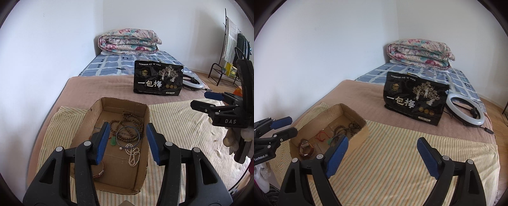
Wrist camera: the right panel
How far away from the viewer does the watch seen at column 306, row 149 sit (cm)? 24.8 cm.
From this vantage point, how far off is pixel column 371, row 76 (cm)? 76.7 cm.
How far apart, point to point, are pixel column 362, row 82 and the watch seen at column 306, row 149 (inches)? 22.2 in.
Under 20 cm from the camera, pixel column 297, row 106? No.
